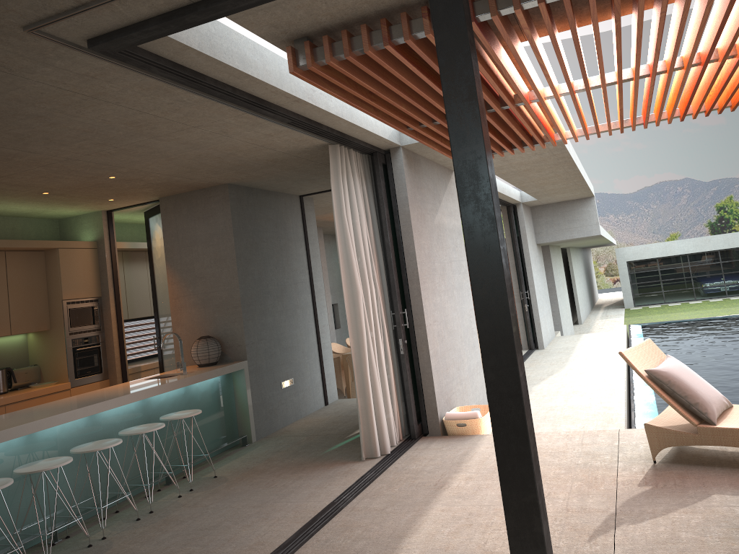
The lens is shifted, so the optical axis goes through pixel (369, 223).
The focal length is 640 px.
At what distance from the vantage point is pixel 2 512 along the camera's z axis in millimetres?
4478

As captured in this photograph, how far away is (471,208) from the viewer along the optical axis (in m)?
2.27

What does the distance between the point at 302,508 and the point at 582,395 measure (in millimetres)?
5334

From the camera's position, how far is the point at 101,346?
795cm

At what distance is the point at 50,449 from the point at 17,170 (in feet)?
7.81

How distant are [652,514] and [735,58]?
3.10m

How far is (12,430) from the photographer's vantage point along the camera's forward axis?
14.7 ft

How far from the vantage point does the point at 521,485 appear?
217 centimetres

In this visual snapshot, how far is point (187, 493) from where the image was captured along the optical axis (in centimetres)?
546

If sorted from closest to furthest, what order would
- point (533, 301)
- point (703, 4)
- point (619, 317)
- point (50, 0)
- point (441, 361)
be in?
point (50, 0)
point (703, 4)
point (441, 361)
point (533, 301)
point (619, 317)

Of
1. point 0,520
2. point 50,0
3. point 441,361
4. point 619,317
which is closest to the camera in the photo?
point 50,0

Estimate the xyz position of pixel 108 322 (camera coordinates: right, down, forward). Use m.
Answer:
(-3.28, 1.24, 8.02)

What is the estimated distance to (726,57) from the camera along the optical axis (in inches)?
169

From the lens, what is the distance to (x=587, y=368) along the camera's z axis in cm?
1081

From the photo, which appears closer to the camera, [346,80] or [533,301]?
[346,80]

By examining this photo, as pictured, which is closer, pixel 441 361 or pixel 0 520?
pixel 0 520

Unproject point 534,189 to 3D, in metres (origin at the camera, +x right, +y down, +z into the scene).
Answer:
(3.12, -0.65, 12.08)

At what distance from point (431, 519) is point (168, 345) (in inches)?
196

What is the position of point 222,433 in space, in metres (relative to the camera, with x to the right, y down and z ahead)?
(-1.58, 2.27, 6.88)

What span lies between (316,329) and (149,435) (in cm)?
329

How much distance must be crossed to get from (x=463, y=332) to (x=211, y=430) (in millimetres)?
3140

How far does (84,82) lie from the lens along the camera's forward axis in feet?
12.3

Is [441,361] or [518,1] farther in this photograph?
[441,361]
